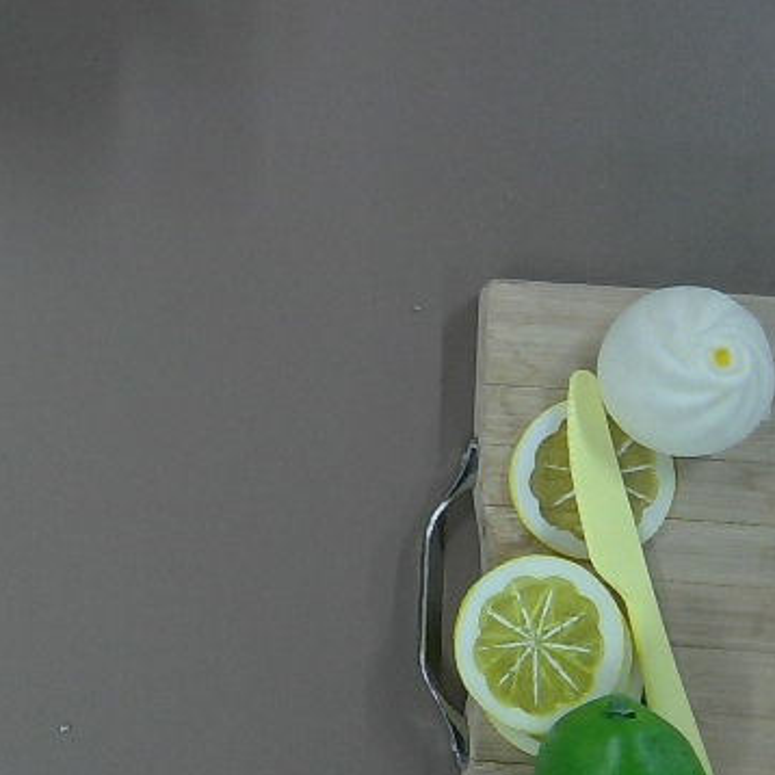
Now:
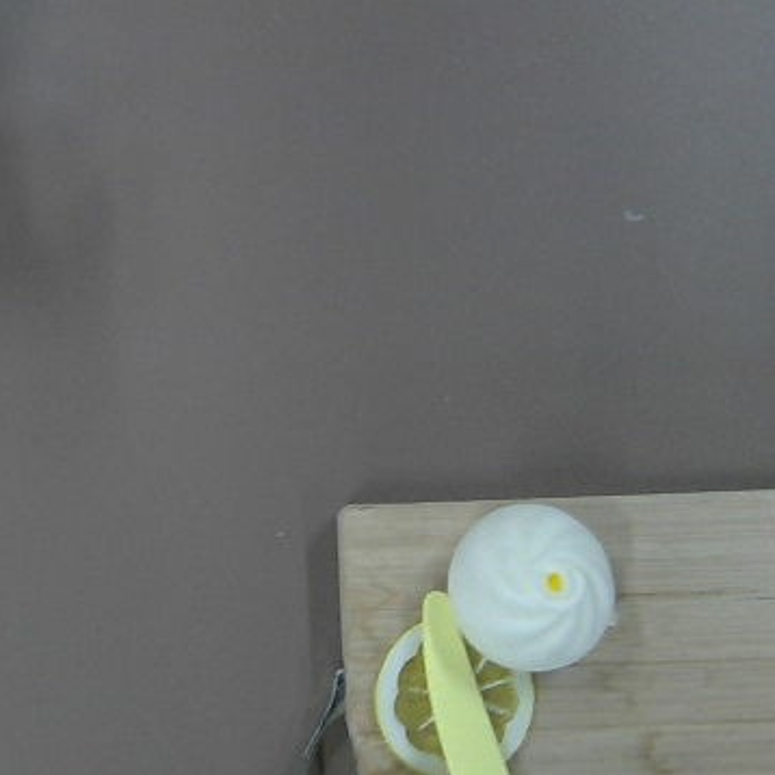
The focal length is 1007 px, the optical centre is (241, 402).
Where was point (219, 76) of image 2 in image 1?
out of view
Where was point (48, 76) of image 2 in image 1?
out of view
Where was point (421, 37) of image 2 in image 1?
out of view
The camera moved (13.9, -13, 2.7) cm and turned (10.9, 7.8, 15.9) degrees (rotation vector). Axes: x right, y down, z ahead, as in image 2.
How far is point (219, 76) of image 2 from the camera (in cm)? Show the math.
Match in image 1: out of view, so can't triangulate
Depth by eye: about 46.2 cm
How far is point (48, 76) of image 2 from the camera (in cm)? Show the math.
Match in image 1: out of view, so can't triangulate
Depth by eye: about 46.4 cm
